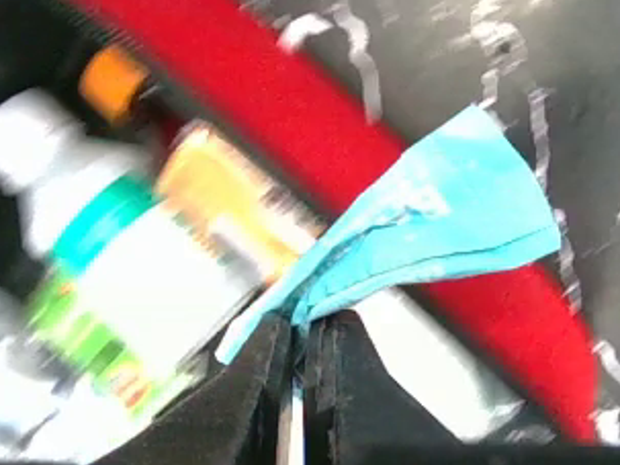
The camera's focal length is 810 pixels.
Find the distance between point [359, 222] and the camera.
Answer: 13.5 cm
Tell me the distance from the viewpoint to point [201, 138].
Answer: 23.3 cm
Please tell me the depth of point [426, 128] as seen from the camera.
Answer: 26.2 cm
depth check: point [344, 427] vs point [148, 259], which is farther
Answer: point [148, 259]
